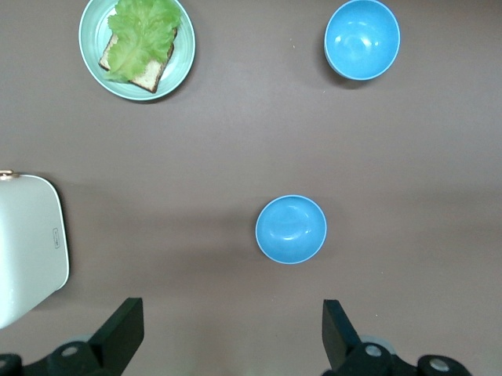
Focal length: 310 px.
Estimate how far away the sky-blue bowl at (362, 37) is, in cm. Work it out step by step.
Actual size ≈ 13.7 cm
Edge pixels: (324, 40), (400, 40)
Size in pixels = 400 - 324 = 76 px
Depth = focal length * actual size / size in pixels = 310 * 13.7 / 76 = 55.9 cm
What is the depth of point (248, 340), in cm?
65.5
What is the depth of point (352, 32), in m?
0.567
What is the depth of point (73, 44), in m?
0.547
